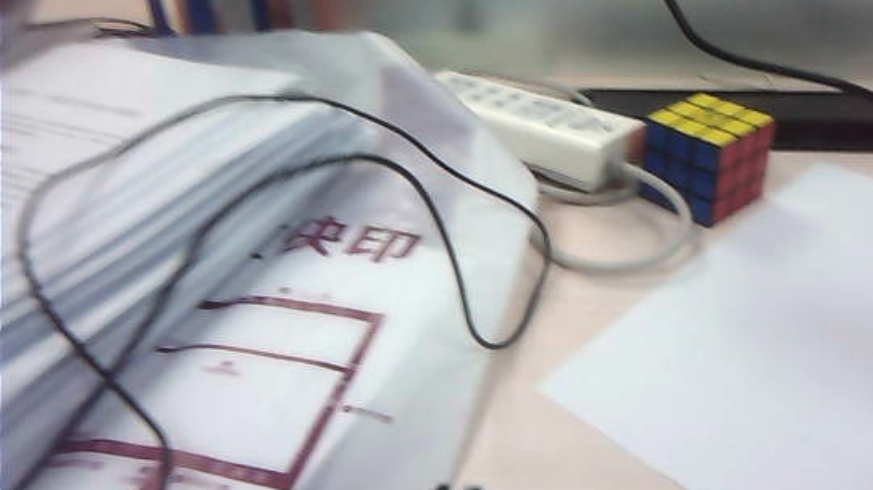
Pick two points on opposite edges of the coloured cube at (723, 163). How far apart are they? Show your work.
True span ≈ 7.7 cm
Edge pixels: (646, 147), (765, 172)
Span in the image = sqrt((765 - 646)^2 + (172 - 147)^2) = 122 px
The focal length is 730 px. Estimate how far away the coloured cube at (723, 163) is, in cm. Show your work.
Depth = focal length * true span / span in the image = 730 * 7.7 / 122 = 46.1 cm
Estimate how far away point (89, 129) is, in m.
0.396
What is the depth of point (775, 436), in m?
0.312
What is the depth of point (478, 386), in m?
0.334
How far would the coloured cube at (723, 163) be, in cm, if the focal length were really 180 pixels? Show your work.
Depth = focal length * true span / span in the image = 180 * 7.7 / 122 = 11.4 cm
